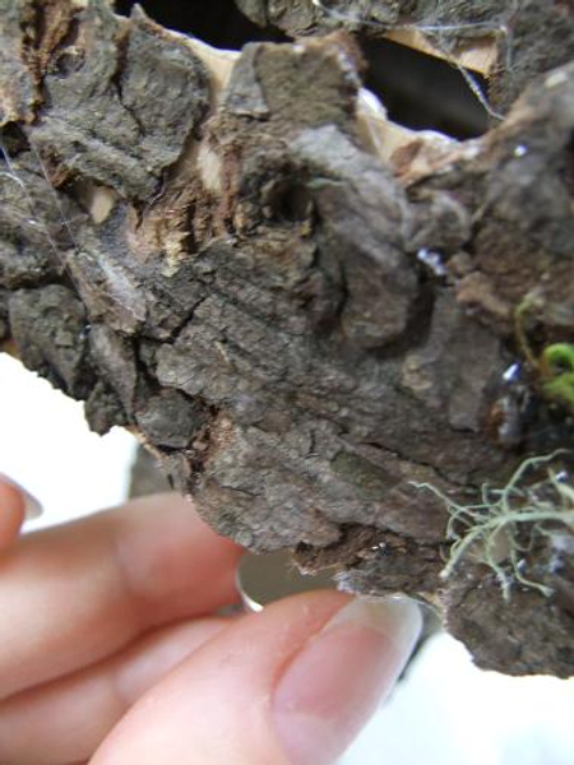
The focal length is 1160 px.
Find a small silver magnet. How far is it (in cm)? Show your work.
Location: (274, 579)
Edge pixels: (237, 579), (332, 578)
Size in pixels = sqrt((332 - 237)**2 + (579 - 578)**2) = 95 px
Actual size ~ 1.0 cm
Depth = focal length * actual size / size in pixels = 1160 * 1.0 / 95 = 12.2 cm
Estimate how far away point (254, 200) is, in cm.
8.0
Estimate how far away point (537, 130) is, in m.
0.073
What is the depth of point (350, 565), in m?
0.088
